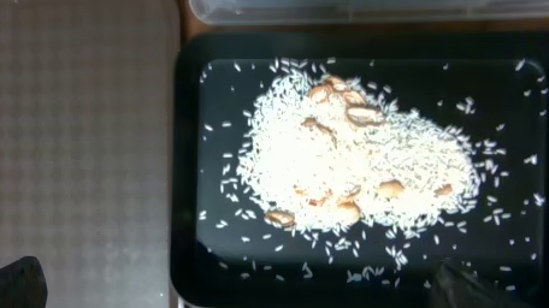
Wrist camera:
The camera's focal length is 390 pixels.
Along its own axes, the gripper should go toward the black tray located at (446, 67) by 15.1 cm right and 1.0 cm up.
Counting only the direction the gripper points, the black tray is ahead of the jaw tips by 20.7 cm.
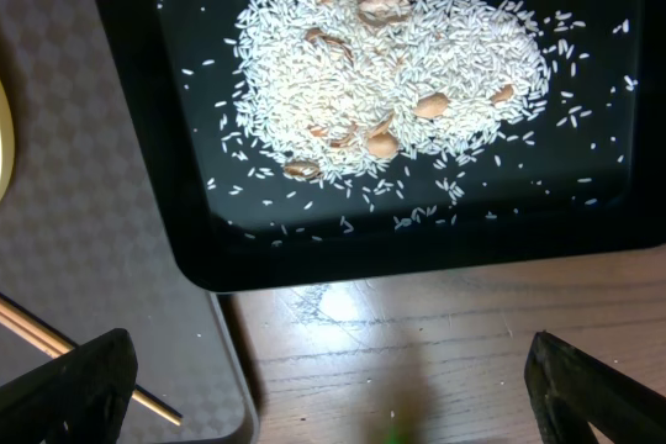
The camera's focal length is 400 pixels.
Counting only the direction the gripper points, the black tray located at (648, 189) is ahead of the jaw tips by 13.2 cm.
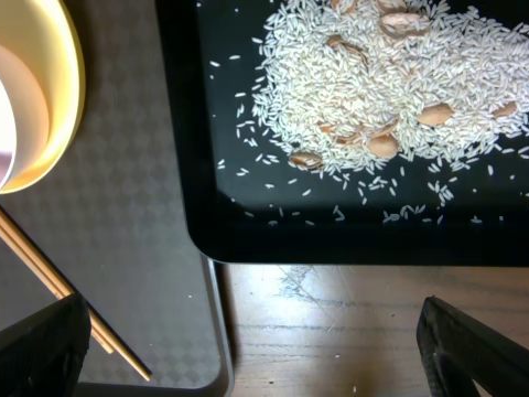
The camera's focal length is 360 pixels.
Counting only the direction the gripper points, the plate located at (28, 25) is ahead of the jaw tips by 19.7 cm.
